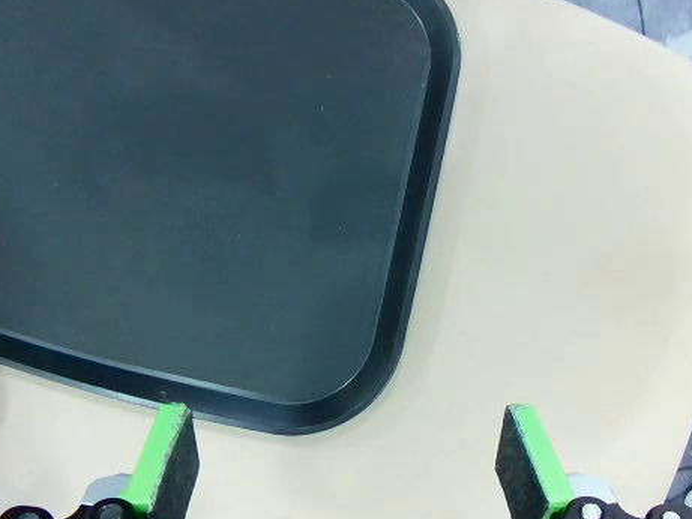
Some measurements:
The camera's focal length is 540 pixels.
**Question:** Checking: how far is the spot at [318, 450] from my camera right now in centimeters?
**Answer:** 30.0 cm

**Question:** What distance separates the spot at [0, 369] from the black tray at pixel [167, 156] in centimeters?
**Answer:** 17.0 cm

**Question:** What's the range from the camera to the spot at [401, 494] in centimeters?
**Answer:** 30.5 cm

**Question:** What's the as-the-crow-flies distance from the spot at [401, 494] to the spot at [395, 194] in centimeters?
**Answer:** 17.7 cm

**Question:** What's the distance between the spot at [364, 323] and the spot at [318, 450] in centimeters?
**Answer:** 8.0 cm

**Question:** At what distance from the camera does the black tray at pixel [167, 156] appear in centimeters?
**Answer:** 28.1 cm

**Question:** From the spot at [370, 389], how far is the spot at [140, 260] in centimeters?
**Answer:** 14.3 cm

